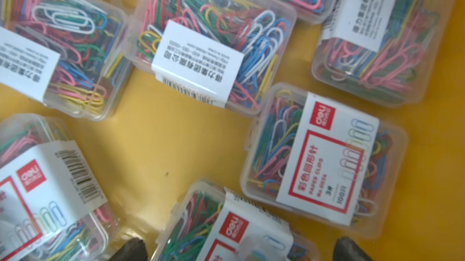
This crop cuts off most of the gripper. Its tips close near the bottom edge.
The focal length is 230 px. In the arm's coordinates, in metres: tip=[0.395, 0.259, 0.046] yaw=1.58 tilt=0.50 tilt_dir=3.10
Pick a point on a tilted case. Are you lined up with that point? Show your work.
Tilted case: at (233, 227)
Going straight down, the gripper lands at: (240, 248)
Error right in the image: about -0.003 m
Error up in the image: about 0.008 m
Image right, in the arm's axes = (cos(yaw), sin(yaw)) = (cos(1.58), sin(1.58)) = (-0.009, 1.000)
Image up, in the arm's axes = (-sin(yaw), cos(yaw)) = (-1.000, -0.009)
Move = error right * image right + error up * image up = -0.003 * (-0.009, 1.000) + 0.008 * (-1.000, -0.009) = (-0.008, -0.003) m
Goal = tip + move = (0.395, 0.259) + (-0.008, -0.003) = (0.387, 0.256) m
Length of the move = sqrt((-0.008)^2 + (-0.003)^2) = 0.009 m
Lined up (within 0.02 m)? 0.009 < 0.02, so yes
